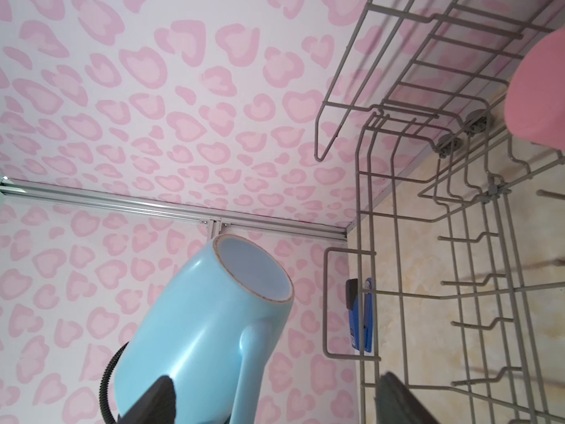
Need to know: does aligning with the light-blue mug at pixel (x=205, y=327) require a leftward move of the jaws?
Yes
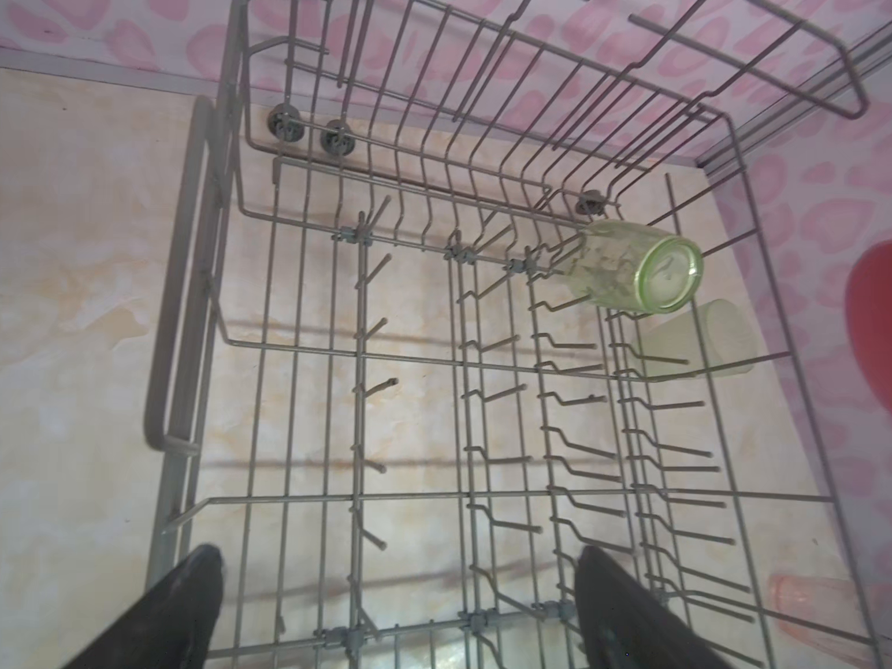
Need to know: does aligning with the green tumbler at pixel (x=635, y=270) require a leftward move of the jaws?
No
